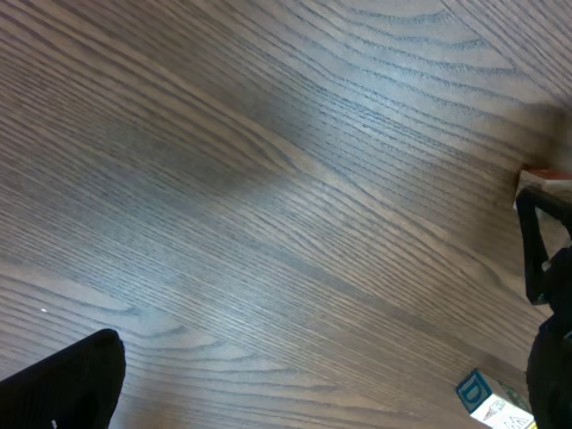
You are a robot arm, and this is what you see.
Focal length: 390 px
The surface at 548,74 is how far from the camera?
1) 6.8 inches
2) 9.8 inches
2
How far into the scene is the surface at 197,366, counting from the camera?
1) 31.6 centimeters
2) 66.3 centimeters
1
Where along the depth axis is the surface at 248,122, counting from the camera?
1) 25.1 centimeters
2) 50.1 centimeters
1
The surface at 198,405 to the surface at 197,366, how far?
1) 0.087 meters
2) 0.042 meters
2
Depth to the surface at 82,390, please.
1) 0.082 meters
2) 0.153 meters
1
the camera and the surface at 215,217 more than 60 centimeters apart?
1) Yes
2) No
2
